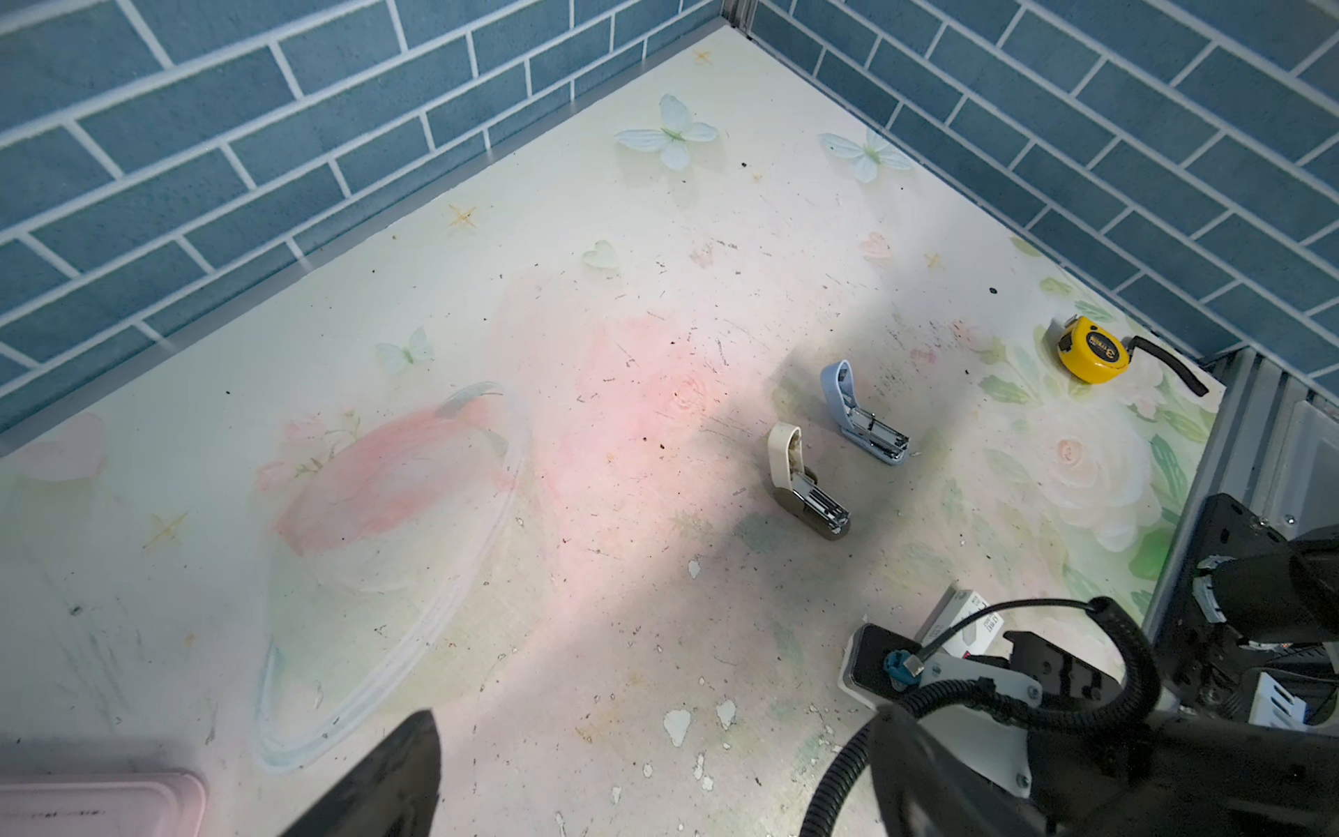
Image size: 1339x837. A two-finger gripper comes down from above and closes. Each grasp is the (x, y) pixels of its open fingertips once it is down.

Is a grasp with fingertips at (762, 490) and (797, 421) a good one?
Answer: Yes

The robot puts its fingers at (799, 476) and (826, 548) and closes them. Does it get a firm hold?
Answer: No

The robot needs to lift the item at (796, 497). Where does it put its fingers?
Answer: [[789, 531], [815, 460]]

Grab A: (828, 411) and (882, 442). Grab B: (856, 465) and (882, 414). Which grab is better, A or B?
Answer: B

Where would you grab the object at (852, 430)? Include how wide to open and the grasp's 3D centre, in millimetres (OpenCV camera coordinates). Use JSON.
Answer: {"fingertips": [[835, 444], [861, 392]], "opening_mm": 59, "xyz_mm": [172, -30, 410]}

